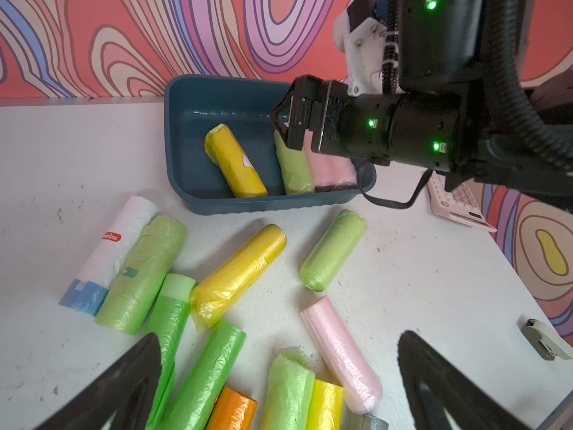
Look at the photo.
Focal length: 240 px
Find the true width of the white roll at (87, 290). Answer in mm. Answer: roughly 38mm
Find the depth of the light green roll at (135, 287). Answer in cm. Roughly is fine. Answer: About 28cm.
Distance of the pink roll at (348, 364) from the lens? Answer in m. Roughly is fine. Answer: That's 0.31m.
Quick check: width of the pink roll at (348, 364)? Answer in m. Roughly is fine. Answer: That'd be about 0.05m.
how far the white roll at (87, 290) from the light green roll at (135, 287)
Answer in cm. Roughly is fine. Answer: Looks like 5cm.
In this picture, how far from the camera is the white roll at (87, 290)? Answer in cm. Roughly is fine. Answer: 27cm or so.
